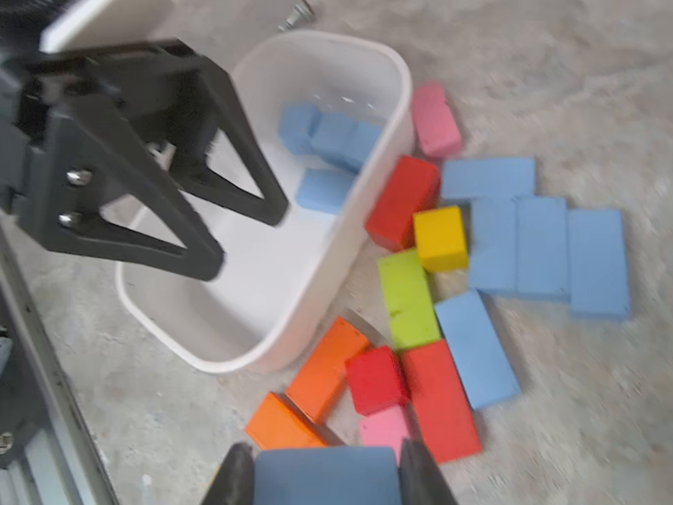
[INFO] the long matte sky-blue brick at pixel (602, 297) len: 0.062 m.
